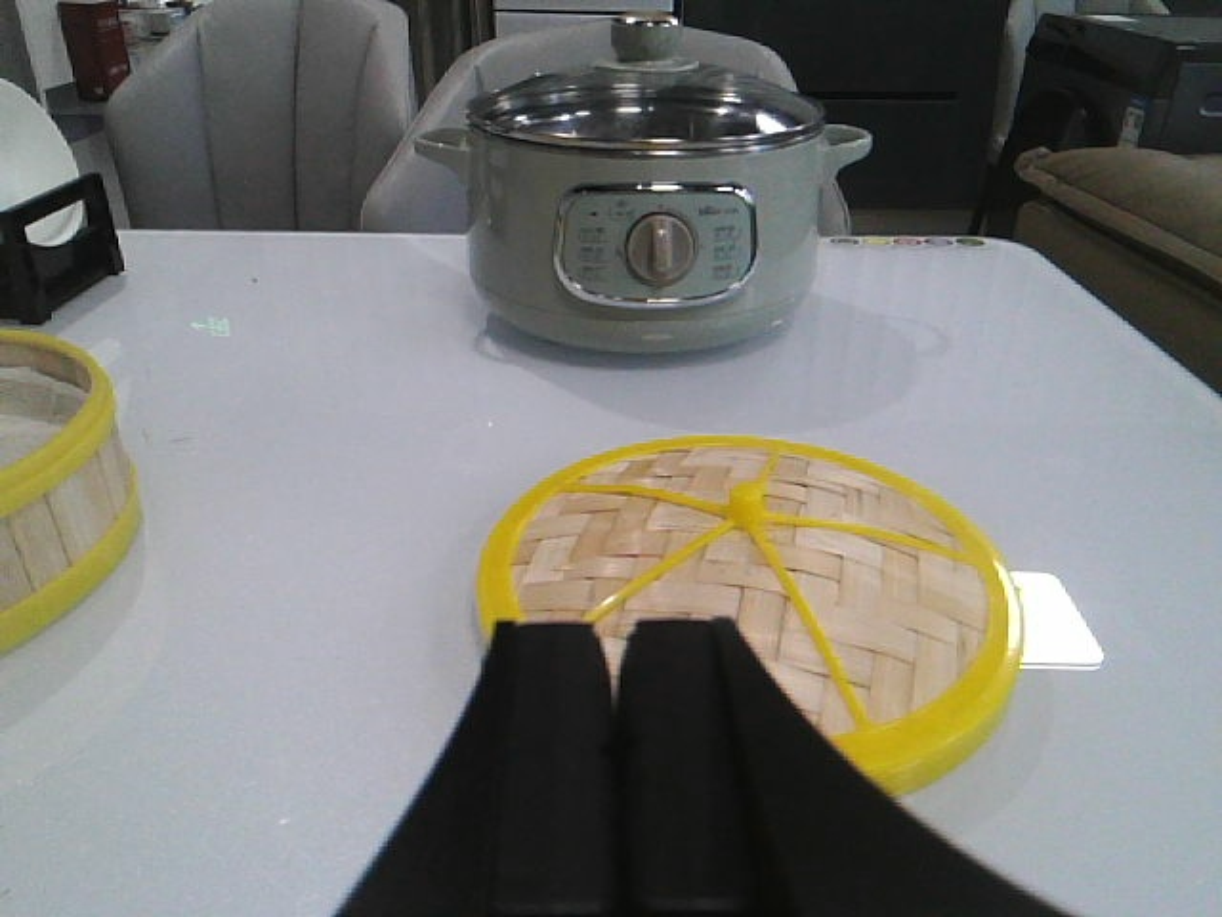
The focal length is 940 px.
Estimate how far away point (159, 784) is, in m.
0.314
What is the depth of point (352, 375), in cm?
59.7
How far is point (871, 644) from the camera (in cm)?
33.5
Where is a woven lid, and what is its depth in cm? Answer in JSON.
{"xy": [867, 593], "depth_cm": 35.5}
